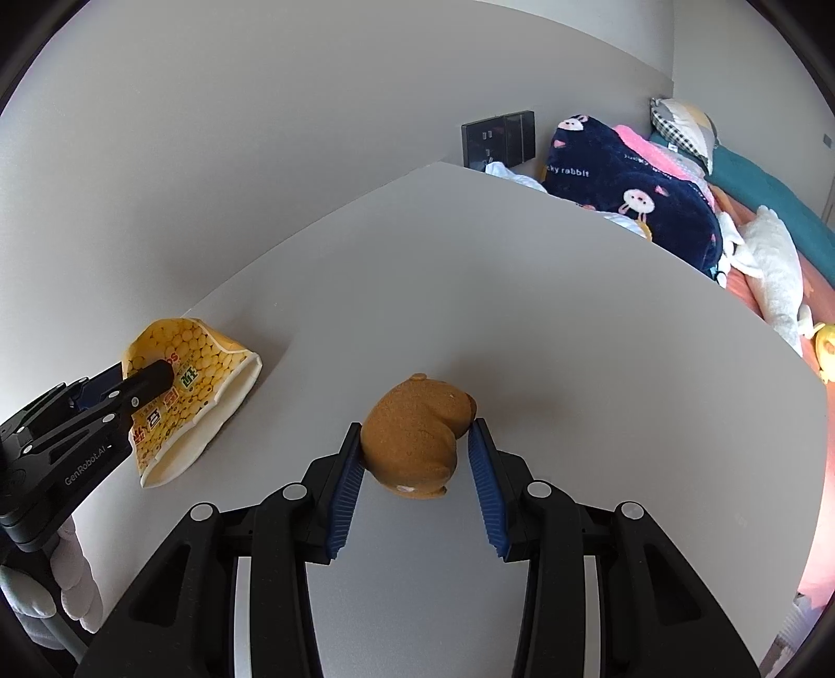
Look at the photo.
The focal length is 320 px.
**Question:** At a constant speed, which of the yellow snack wrapper or the yellow plush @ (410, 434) would the camera reach sooner if heading straight for it?
A. the yellow plush
B. the yellow snack wrapper
**Answer:** A

**Question:** Would the yellow snack wrapper need a longer hook than the yellow plush to pull it in to the camera?
A. yes
B. no
**Answer:** A

**Question:** Trimming one side off the image so that the yellow snack wrapper is cut out, which side goes, the left or right?
A. left
B. right
**Answer:** A

**Question:** After swapping the yellow plush with the yellow snack wrapper, is the yellow snack wrapper on the left or right side of the yellow plush, as seen by the camera?
A. left
B. right
**Answer:** B

